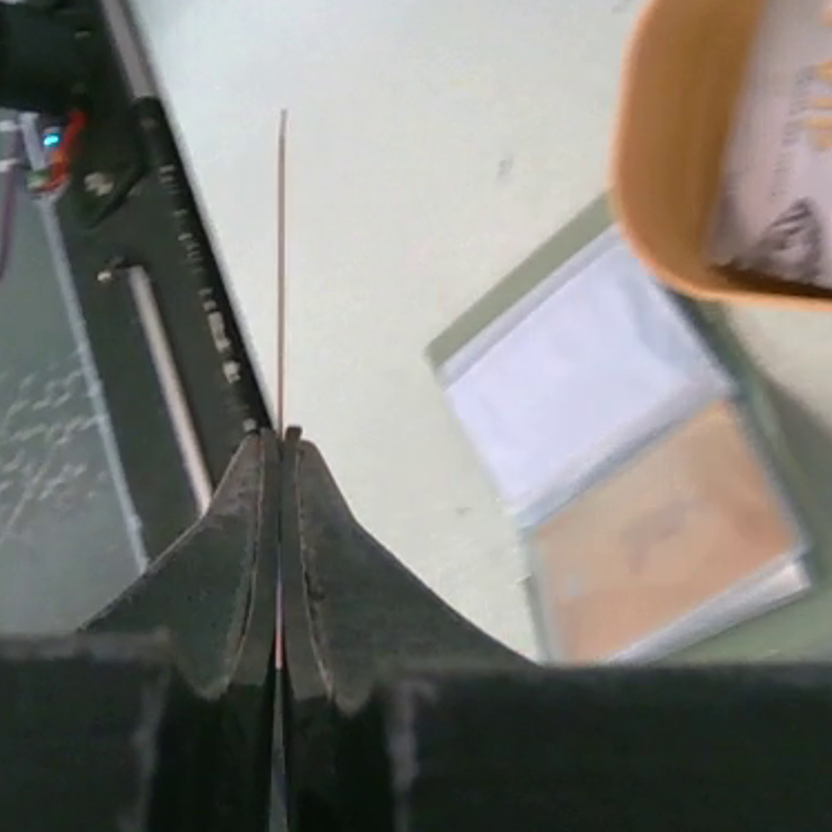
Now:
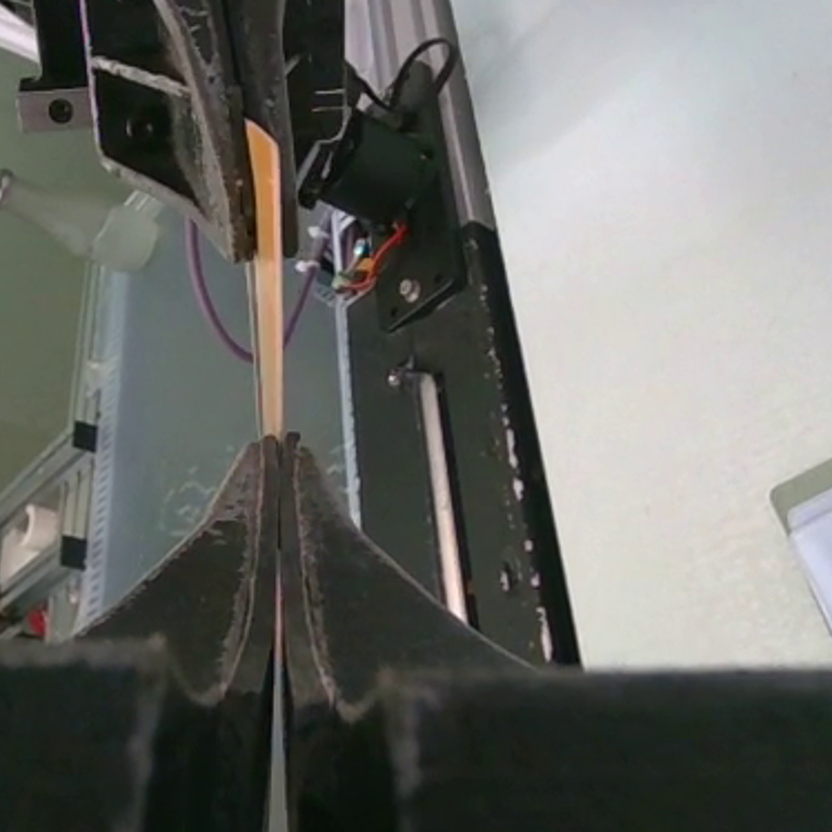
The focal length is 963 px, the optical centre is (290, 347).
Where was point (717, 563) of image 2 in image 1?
[397, 420]
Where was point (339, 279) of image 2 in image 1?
[37, 177]
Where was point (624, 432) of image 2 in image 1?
[306, 303]
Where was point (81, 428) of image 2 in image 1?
out of view
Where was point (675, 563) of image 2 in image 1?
[365, 424]
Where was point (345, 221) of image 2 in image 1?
[29, 116]
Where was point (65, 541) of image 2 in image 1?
out of view
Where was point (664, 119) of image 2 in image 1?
out of view
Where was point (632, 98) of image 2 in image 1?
out of view
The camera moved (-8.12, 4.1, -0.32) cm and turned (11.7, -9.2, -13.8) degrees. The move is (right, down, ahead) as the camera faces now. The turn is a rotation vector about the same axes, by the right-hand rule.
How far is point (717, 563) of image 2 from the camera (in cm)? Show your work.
Same point in image 1: (397, 420)
Lens distortion: small
Corrected for the turn = (397, 420) rotated by (-11.7, 9.2, 13.8) degrees = (517, 673)
Parallax in x = 517 - 717 = -200 px
Pixels from centre = 517 - 290 = 227 px
Depth = (focal length * move right - pixels from centre * move ahead) / parallax = (963 * (-8.12) - 227 * (-0.32)) / (-200) = (-7819.56 - (-72.64)) / (-200) = -7746.92 / (-200) = 38.7 cm
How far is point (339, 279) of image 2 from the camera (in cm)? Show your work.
Same point in image 1: (37, 177)
Lens distortion: small
Corrected for the turn = (37, 177) rotated by (-11.7, 9.2, 13.8) degrees = (221, 341)
Parallax in x = 221 - 339 = -118 px
Pixels from centre = 221 - 290 = -69 px
Depth = (focal length * move right - pixels from centre * move ahead) / parallax = (963 * (-8.12) - (-69) * (-0.32)) / (-118) = (-7819.56 - 22.08) / (-118) = -7841.64 / (-118) = 66.5 cm
